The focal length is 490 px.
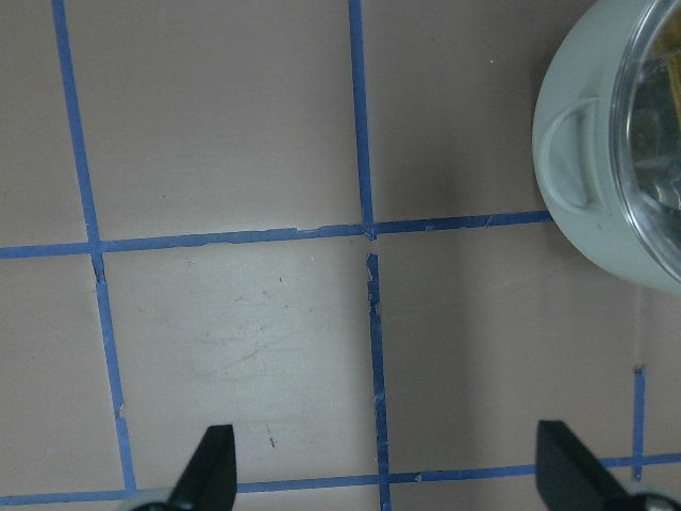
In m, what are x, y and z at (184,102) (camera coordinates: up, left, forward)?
(0.129, 0.132, 0.410)

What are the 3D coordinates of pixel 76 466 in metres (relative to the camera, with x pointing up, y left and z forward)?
(-0.198, 0.252, 0.465)

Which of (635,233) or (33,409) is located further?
(33,409)

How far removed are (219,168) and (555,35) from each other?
0.298m

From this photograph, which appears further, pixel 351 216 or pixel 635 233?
pixel 351 216

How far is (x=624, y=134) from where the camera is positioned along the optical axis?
0.285 metres

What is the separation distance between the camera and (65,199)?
42.2 cm

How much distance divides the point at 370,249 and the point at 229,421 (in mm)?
206

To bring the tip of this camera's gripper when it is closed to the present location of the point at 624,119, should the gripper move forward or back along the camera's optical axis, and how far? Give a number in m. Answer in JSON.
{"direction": "forward", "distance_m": 0.124}

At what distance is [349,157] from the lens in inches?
16.44

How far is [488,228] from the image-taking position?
428 mm

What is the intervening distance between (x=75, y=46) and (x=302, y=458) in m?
0.409

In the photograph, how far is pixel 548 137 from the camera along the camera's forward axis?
298 mm

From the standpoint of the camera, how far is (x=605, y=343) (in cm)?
44.6

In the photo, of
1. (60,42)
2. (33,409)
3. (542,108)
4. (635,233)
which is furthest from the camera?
(33,409)

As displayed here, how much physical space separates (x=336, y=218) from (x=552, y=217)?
6.96 inches

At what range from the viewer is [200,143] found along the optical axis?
0.415 m

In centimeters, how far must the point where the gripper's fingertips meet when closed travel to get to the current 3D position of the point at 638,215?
22.4

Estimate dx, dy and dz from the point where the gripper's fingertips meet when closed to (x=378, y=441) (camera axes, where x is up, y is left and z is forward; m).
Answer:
(-0.114, -0.020, 0.301)

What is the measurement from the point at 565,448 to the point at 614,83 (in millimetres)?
236

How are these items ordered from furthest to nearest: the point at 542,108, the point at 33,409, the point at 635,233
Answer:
the point at 33,409
the point at 542,108
the point at 635,233

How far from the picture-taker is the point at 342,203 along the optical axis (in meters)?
0.424

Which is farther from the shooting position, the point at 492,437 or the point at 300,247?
the point at 492,437

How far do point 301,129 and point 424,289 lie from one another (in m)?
0.174

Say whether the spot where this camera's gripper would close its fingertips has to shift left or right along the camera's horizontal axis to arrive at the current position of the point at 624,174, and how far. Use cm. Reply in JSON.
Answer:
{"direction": "right", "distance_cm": 15.1}

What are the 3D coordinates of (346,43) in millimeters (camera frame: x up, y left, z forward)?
(175, -2, 402)

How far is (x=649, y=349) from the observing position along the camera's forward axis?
447 millimetres
